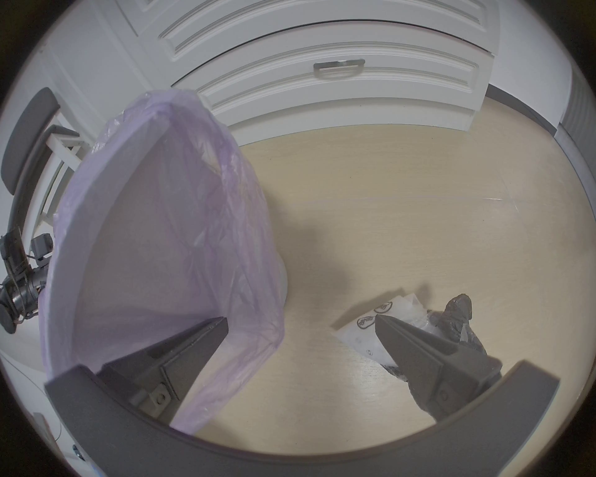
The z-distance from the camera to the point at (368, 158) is 31 centimetres.
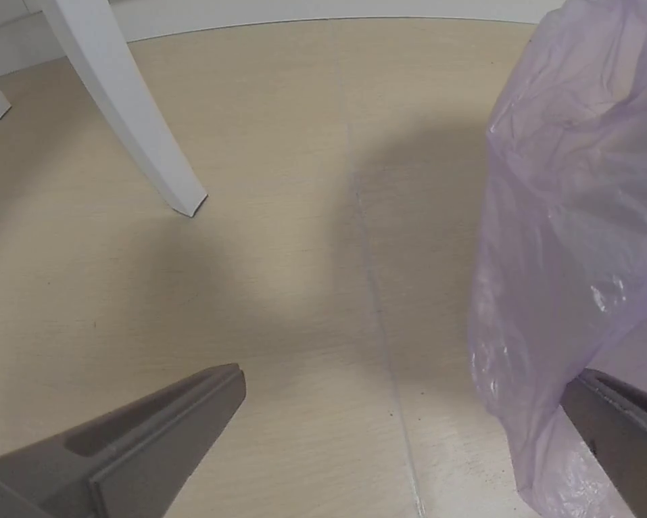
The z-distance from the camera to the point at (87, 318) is 28 centimetres.
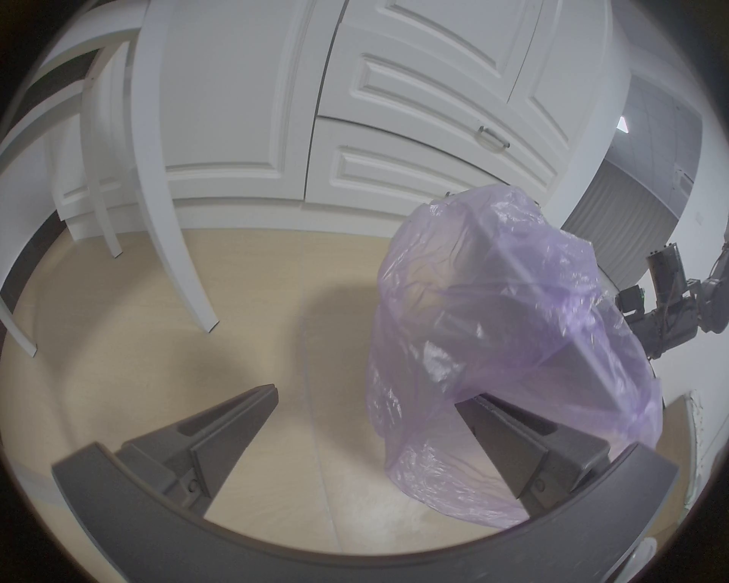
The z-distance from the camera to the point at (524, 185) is 46 centimetres.
